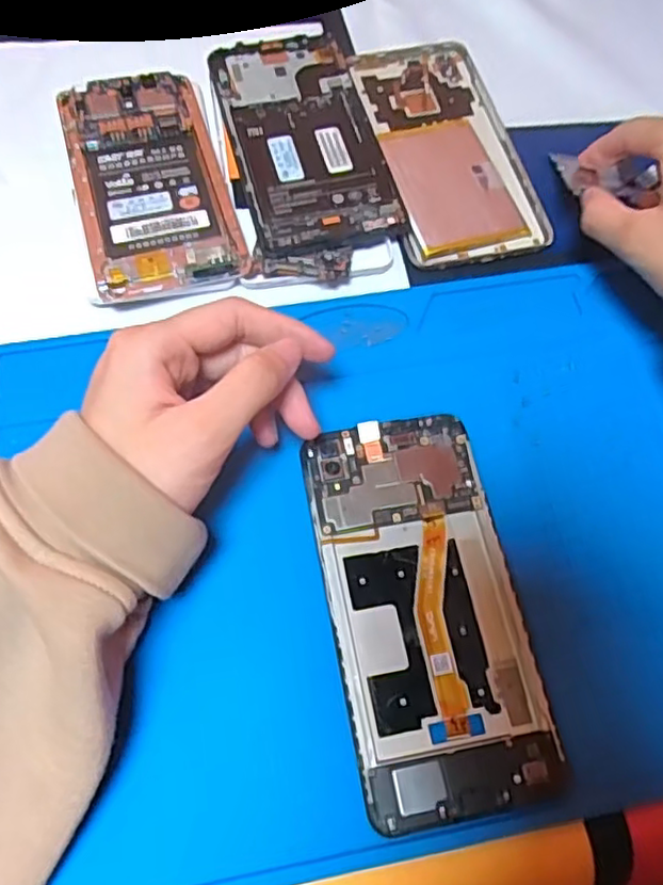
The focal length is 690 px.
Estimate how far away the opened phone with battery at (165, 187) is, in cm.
34.5
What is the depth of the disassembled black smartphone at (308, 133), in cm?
36.0
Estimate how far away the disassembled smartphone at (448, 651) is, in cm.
26.4
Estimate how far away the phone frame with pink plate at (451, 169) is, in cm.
36.5
